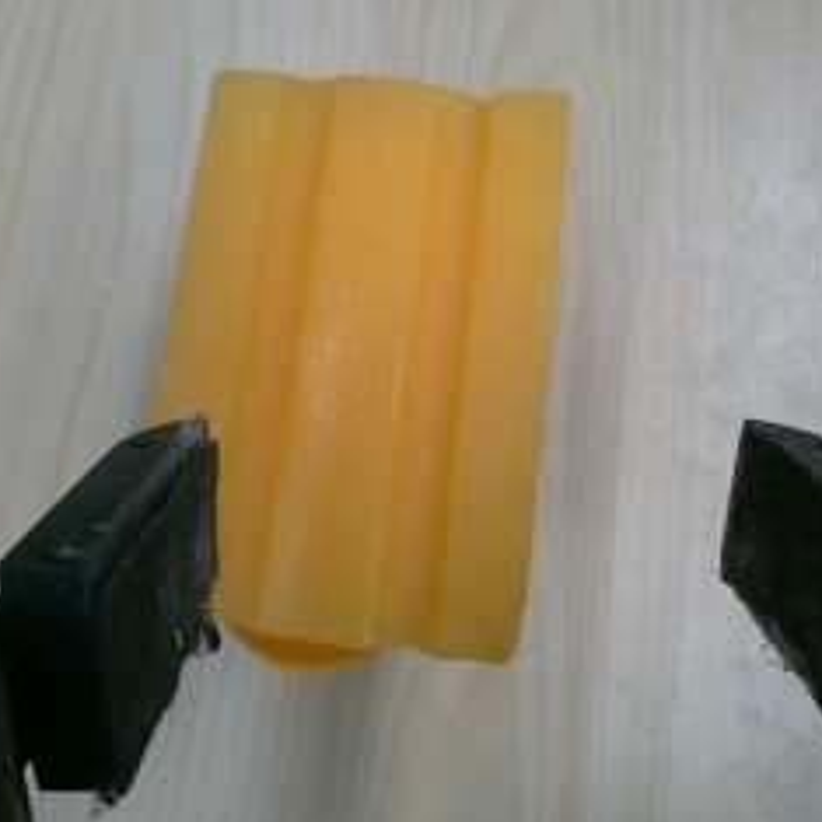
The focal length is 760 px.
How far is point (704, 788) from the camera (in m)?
0.201
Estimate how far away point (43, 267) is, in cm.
23.9
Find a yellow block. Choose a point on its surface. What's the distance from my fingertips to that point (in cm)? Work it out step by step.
Where the fingertips would meet: pixel (470, 470), depth: about 11.4 cm
Yellow block: pixel (362, 320), depth: about 13.7 cm
Forward = object depth - fingertip depth = 13.7 - 11.4 = 2.3 cm
Right of the fingertips: about -1.8 cm
Down from the fingertips: about -2.6 cm
Straight-line distance = sqrt(forward^2 + right^2 + down^2) = sqrt(2.3^2 + (-1.8)^2 + (-2.6)^2) = 3.9 cm
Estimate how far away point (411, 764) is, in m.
0.206
